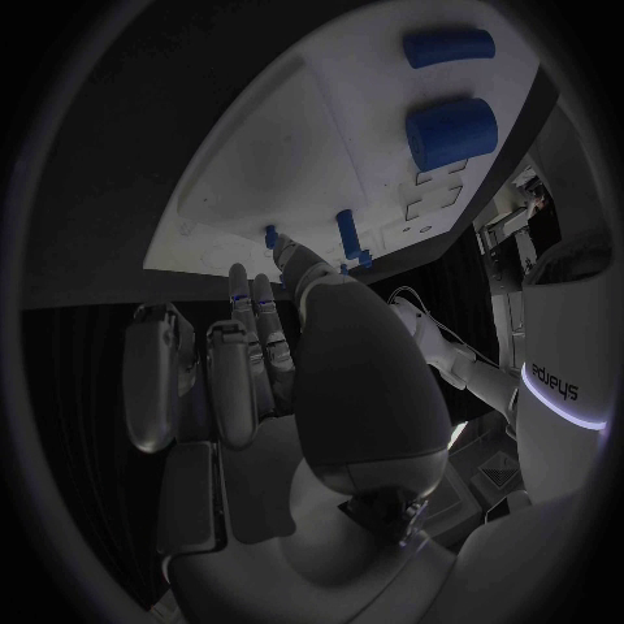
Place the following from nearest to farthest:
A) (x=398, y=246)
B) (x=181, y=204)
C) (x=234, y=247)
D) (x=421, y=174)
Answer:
(x=181, y=204)
(x=421, y=174)
(x=234, y=247)
(x=398, y=246)

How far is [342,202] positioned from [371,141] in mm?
57

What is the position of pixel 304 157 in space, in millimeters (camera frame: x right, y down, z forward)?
(-1, -76, 93)

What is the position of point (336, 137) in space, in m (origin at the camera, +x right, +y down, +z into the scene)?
(0.017, -0.081, 0.082)

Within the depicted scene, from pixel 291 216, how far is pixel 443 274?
1.583m

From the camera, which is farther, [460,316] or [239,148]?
[460,316]

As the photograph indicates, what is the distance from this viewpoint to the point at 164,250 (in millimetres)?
143

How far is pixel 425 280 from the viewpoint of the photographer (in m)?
1.294

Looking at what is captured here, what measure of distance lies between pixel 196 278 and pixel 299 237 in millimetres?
175

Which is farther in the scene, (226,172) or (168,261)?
(168,261)

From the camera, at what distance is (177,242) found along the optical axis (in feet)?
0.462

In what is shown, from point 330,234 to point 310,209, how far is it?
67 mm

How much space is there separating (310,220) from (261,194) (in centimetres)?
6.5

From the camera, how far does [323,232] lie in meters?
0.199

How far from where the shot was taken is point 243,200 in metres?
0.113

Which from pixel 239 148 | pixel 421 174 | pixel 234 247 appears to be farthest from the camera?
pixel 234 247

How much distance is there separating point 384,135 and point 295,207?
8.4 cm

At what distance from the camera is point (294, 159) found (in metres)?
0.092

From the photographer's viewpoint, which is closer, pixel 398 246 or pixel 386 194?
pixel 386 194

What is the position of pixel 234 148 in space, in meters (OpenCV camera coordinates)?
(-0.038, -0.070, 0.074)

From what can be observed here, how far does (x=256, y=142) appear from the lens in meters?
0.074

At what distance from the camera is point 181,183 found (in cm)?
9.1

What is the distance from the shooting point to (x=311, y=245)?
0.223 meters
